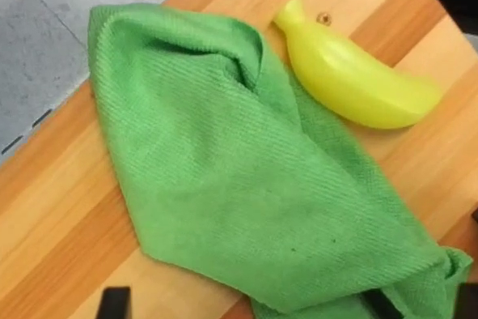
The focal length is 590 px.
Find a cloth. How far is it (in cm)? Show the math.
Position in the image: (243, 159)
Edges: (163, 262), (347, 129)
Span in pixels = sqrt((347 - 163)^2 + (262 - 129)^2) = 227 px
Real span: about 11.6 cm
Distance = focal length * real span / span in pixels = 590 * 11.6 / 227 = 30.1 cm
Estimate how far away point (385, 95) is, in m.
0.286
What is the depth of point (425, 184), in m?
0.323
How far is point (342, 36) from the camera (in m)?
0.288
